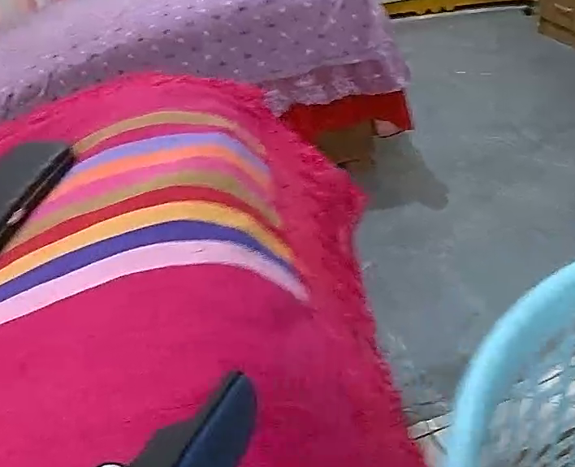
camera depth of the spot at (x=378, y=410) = 10.0 inches
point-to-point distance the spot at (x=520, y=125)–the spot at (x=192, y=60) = 35.8 inches
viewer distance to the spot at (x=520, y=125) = 50.4 inches
